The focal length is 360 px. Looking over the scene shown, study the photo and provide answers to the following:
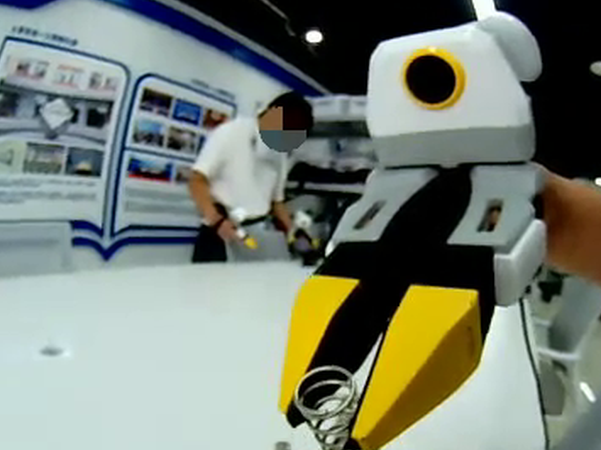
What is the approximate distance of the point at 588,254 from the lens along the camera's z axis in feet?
0.621

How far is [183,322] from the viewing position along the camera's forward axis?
624mm

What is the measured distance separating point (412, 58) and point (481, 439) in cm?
37.5

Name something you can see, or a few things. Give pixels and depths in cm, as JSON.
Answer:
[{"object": "small metal spring", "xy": [341, 427], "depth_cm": 7.8}]

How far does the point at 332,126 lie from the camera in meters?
3.015

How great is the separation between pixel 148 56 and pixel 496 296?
2.647 meters

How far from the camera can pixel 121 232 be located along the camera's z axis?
2.233m

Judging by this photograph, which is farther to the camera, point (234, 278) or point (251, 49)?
point (251, 49)

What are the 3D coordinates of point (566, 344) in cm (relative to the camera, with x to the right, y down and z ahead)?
(82.1, 34.4, 84.4)

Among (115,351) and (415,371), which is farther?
(115,351)

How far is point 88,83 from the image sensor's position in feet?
6.084

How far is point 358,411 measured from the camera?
0.075m

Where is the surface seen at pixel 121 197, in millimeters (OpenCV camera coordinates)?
(-1208, -229, 2206)

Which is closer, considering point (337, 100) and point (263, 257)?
point (263, 257)

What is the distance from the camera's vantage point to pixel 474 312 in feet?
0.273

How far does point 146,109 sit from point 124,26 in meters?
0.641

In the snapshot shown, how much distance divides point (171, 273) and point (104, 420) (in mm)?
855

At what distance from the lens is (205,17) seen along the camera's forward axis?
2449 millimetres
